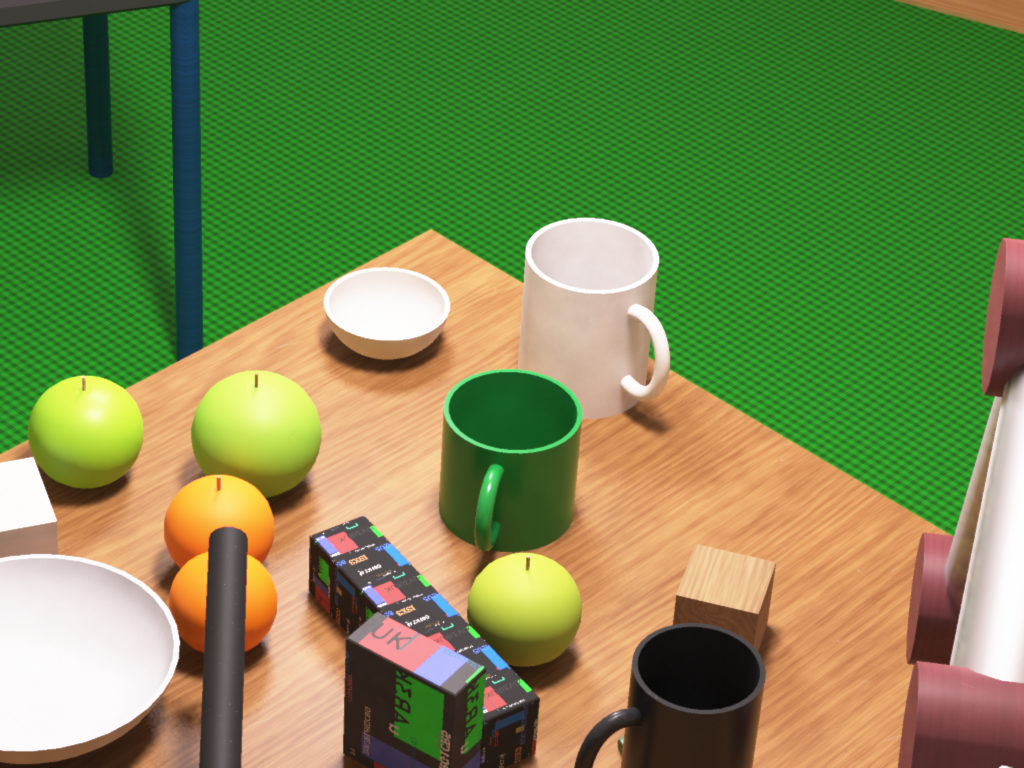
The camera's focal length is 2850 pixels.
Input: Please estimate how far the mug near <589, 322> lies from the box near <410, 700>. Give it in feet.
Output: About 1.2 feet
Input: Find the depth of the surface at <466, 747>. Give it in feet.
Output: About 5.2 feet
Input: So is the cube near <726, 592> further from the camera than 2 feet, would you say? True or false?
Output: True
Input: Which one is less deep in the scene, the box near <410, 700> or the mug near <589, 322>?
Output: The box
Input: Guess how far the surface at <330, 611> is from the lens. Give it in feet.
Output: About 5.6 feet
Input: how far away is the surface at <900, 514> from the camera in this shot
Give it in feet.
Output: About 6.0 feet
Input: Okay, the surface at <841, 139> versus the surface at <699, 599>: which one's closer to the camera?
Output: The surface at <699, 599>
